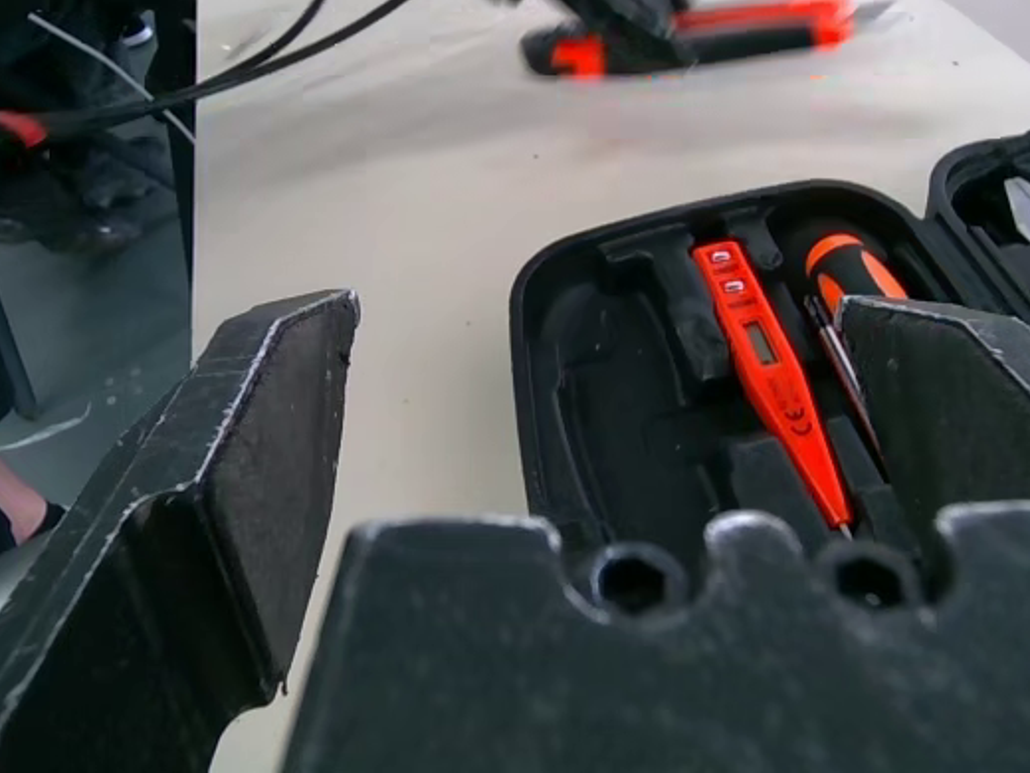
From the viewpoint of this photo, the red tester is 23.1 centimeters away.
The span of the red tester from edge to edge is 1.8 centimeters.
